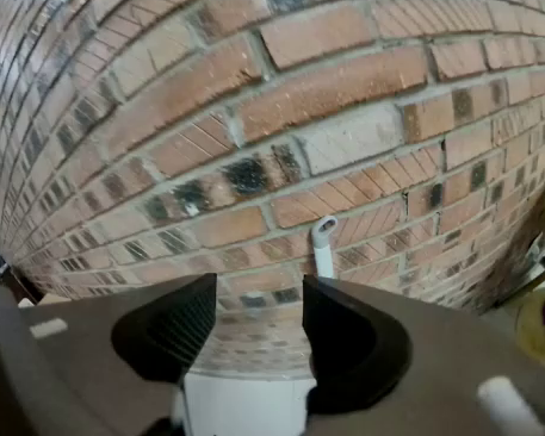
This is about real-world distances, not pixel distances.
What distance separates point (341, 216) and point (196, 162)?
0.200 metres

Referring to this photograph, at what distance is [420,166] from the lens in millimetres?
195

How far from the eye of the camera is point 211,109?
0.536ft

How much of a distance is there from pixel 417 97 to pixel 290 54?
0.156m

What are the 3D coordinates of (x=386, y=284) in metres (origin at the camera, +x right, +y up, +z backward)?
(0.225, -0.136, -0.326)

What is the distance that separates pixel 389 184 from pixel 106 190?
0.416 m

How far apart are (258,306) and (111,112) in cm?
41.8

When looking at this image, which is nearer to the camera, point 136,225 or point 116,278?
point 136,225

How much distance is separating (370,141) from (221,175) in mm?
180

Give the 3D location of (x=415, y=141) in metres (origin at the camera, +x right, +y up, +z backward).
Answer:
(0.178, 0.087, -0.178)

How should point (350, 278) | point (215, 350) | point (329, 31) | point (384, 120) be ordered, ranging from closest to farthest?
point (329, 31) < point (384, 120) < point (350, 278) < point (215, 350)

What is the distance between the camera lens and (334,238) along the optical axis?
259 mm

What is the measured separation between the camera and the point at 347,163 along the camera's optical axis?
0.197 m

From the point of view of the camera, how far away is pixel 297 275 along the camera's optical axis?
0.304 m

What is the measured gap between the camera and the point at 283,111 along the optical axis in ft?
0.545

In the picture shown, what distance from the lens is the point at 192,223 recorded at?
248 millimetres

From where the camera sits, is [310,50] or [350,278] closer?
[310,50]

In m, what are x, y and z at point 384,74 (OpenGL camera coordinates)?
(0.124, 0.148, -0.139)

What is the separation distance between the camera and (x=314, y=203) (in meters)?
0.226

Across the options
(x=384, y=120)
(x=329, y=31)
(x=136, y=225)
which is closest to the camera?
(x=329, y=31)

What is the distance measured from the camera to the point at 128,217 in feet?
0.813

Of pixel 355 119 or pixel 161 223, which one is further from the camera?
pixel 161 223

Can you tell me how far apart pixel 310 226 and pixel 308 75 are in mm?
185
